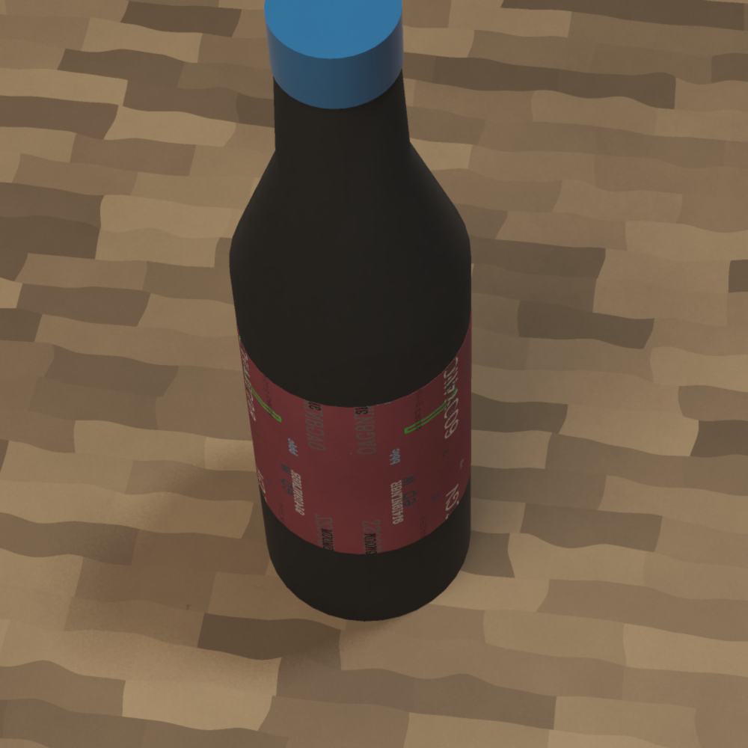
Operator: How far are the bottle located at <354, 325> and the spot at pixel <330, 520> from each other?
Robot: I'd say 9.0 centimetres.
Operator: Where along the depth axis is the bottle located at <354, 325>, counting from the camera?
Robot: 60.4 centimetres.
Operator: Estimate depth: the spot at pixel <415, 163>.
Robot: The spot at pixel <415, 163> sits about 59.5 centimetres away.
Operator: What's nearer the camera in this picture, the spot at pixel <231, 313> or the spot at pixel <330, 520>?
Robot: The spot at pixel <330, 520> is in front.
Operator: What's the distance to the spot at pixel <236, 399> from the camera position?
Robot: Approximately 76.8 centimetres.
